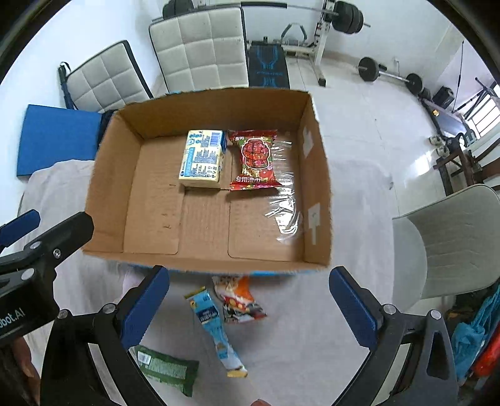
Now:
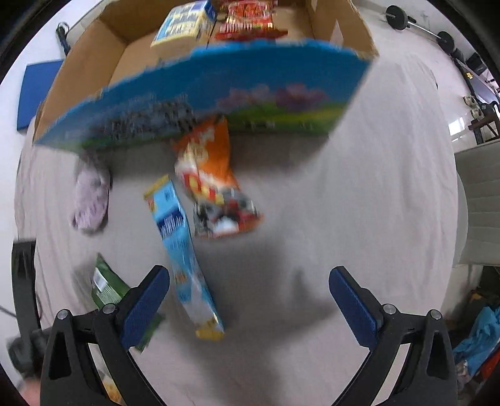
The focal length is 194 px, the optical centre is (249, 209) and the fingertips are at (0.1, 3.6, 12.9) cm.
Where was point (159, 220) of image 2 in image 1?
[198, 313]
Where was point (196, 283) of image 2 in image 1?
[230, 348]
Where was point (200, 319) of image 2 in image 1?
[232, 367]
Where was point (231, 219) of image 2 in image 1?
[250, 315]
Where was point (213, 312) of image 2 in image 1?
[240, 362]
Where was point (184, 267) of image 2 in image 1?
[222, 340]
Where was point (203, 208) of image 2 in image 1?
[232, 309]
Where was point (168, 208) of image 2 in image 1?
[206, 306]
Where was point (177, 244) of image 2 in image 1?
[216, 328]
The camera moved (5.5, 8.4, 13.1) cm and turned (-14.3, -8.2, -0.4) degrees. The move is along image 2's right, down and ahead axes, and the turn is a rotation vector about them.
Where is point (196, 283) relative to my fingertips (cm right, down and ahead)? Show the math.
In image 1: (230, 348)
Lens distortion: large, but it has little effect on this depth
With the camera's turn undone = (230, 348) rotated by (14.3, 8.2, 0.4) degrees = (258, 284)
Parallax in x = 258 − 196 = 62 px
Pixels from centre = 258 − 249 = 9 px
Depth = (focal length × move right − pixels from centre × move ahead) ÷ parallax = (194 × 5.5 − 9 × 13.1) ÷ 62 = (1067 − 117.9) ÷ 62 = 949.1 ÷ 62 = 15.3 cm
Right of the camera ≈ -4.5 cm
Down from the camera ≈ 6.4 cm
From the fingertips = (right, down, depth) − fingertips = (-4.5, 6.4, 15.3) − (0.1, 3.6, 12.9) = (-4.6, 2.8, 2.4) cm
If I closed now, would that point be between the fingertips? no
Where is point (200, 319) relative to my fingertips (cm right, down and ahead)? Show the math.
In image 1: (232, 367)
Lens distortion: large, but it has little effect on this depth
With the camera's turn undone = (232, 367) rotated by (14.3, 8.2, 0.4) degrees = (260, 299)
Parallax in x = 260 − 200 = 60 px
Pixels from centre = 260 − 249 = 11 px
Depth = (focal length × move right − pixels from centre × move ahead) ÷ parallax = (194 × 5.5 − 11 × 13.1) ÷ 60 = (1067 − 144.1) ÷ 60 = 922.9 ÷ 60 = 15.4 cm
Right of the camera ≈ -4.5 cm
Down from the camera ≈ 10.3 cm
From the fingertips = (right, down, depth) − fingertips = (-4.5, 10.3, 15.4) − (0.1, 3.6, 12.9) = (-4.6, 6.7, 2.5) cm
If I closed now, would that point be between the fingertips? no
